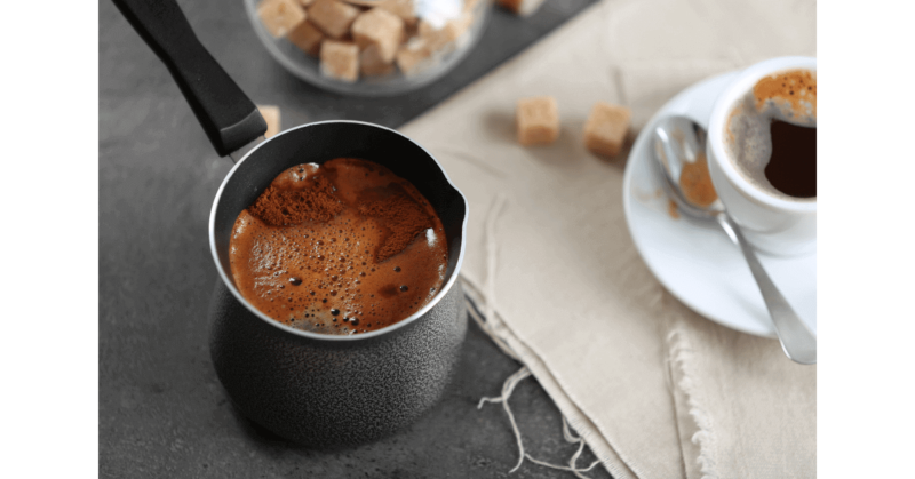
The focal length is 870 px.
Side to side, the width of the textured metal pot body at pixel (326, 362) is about 8.1cm.
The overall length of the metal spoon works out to 11.5cm.
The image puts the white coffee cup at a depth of 30.8cm.
